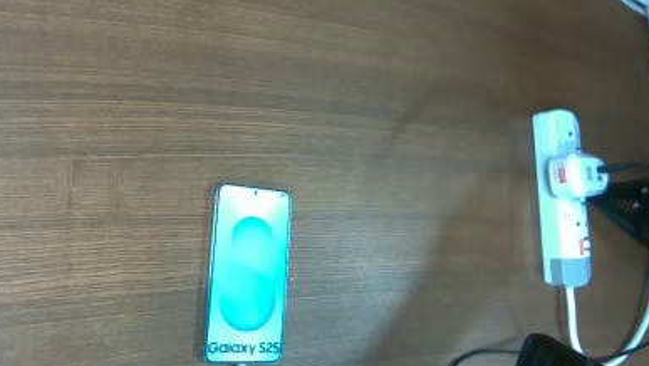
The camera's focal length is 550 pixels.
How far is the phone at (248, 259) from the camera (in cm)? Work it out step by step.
Actual size ≈ 14.2 cm
Edges: (243, 362), (253, 189)
Size in the image = √((253 - 243)² + (362 - 189)²) = 173 px
Depth = focal length × actual size / size in the image = 550 × 14.2 / 173 = 45.1 cm
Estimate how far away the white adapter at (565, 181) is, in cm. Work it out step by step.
Actual size ≈ 20.3 cm
Edges: (562, 109), (571, 285)
Size in the image = √((571 - 562)² + (285 - 109)²) = 176 px
Depth = focal length × actual size / size in the image = 550 × 20.3 / 176 = 63.4 cm
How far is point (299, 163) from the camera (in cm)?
49.7
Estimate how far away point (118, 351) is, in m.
0.407
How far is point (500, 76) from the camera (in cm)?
63.4
